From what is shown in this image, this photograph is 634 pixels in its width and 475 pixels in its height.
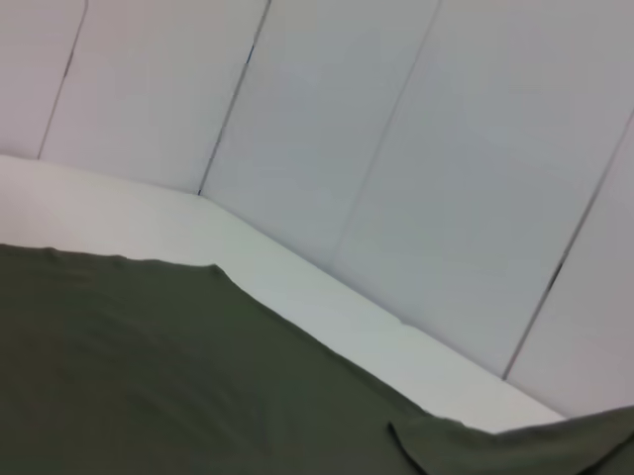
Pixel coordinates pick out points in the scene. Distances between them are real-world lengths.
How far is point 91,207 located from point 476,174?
617 mm

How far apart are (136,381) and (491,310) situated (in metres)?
0.66

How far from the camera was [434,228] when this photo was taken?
1045mm

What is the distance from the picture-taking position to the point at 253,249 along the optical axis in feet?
3.58

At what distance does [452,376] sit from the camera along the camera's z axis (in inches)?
33.75

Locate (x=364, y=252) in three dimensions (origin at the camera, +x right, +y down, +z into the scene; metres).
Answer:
(0.100, 0.022, 1.120)

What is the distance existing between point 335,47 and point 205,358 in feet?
2.64

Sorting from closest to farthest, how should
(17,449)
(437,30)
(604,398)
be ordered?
(17,449), (604,398), (437,30)

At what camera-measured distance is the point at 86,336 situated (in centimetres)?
52.0

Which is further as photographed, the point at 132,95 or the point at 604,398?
the point at 132,95

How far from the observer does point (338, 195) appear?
1163 mm

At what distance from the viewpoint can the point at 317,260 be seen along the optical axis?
117.7cm

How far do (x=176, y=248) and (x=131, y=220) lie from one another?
0.10m

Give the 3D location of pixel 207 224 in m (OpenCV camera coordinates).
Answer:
(-0.193, -0.032, 1.132)

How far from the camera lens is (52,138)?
105.0cm

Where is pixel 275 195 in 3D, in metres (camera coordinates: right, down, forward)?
(-0.072, -0.095, 1.253)

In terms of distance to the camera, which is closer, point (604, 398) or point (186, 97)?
point (604, 398)

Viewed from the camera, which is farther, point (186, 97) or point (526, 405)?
point (186, 97)

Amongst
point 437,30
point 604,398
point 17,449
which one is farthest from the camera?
point 437,30

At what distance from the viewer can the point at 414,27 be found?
109.7 centimetres

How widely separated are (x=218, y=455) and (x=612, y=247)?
0.69 meters

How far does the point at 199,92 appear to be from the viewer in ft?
4.09

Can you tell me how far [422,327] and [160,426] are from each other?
0.67 m
